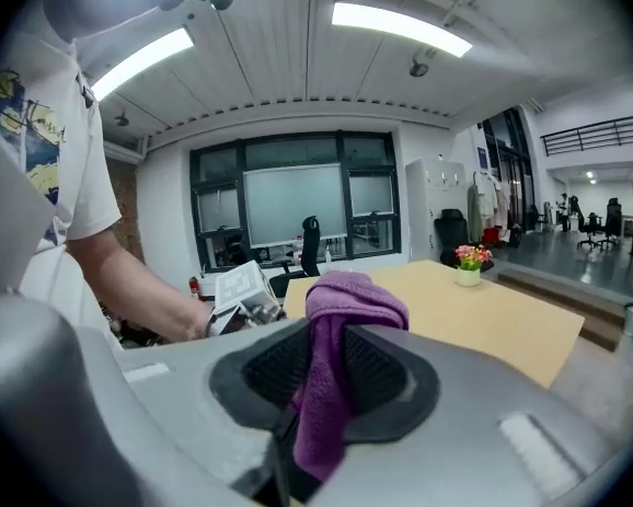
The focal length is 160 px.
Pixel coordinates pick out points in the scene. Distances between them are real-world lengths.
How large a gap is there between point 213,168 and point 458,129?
167.33 inches

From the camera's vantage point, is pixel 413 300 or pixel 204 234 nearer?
pixel 413 300

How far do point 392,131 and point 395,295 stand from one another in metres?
2.852

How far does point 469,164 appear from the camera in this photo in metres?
2.114

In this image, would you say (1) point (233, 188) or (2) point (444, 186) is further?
(1) point (233, 188)

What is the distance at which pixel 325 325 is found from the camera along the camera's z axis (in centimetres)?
9.6

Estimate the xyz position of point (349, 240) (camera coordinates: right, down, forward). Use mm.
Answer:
(529, -207, 2593)

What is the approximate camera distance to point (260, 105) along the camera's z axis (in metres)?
1.779

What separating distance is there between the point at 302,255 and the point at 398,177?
198.1cm

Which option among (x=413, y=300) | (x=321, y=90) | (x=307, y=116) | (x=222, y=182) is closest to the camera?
(x=413, y=300)

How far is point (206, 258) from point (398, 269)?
9.283 ft

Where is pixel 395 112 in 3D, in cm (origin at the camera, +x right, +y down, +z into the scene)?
(118.9, -215.3, 187.6)

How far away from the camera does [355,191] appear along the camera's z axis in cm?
248.7

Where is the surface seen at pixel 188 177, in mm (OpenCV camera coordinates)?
(-2059, -1167, 2169)

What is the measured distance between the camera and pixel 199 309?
0.675 ft

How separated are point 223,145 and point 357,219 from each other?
249.0 centimetres

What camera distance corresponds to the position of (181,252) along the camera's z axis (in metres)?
2.164

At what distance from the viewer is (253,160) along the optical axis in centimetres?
233.2

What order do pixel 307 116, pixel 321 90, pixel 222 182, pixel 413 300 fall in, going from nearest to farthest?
1. pixel 413 300
2. pixel 321 90
3. pixel 307 116
4. pixel 222 182

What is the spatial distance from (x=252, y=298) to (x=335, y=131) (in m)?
2.915

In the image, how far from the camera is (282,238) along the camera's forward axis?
2546 mm

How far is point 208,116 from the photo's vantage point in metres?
1.753

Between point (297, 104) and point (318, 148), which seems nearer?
point (297, 104)
